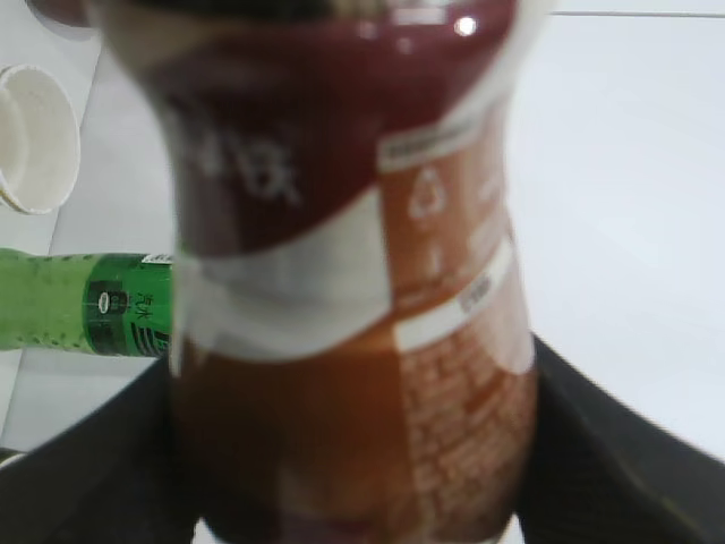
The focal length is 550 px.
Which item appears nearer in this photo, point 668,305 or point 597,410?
point 597,410

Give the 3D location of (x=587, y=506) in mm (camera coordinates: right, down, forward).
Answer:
(29, 33, 74)

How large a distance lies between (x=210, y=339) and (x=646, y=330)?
42.4cm

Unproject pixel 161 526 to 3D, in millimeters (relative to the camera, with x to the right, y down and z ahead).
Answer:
(-31, 42, 85)

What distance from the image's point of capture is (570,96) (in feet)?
1.480

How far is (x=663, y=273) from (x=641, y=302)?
2.7 centimetres

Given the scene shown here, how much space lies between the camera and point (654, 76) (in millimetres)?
451

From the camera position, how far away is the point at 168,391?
0.090m

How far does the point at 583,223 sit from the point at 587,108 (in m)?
0.094

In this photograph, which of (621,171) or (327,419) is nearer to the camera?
(327,419)

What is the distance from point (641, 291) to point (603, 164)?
0.103m

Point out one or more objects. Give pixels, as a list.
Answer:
- bottle (352, 285)

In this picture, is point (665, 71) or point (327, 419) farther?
point (665, 71)

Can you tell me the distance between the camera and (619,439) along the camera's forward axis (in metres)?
0.075

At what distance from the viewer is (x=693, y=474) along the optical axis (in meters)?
0.067

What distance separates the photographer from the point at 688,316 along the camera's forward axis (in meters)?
0.422

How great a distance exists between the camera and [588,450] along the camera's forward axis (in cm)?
7.4

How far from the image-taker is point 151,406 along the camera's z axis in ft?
0.283
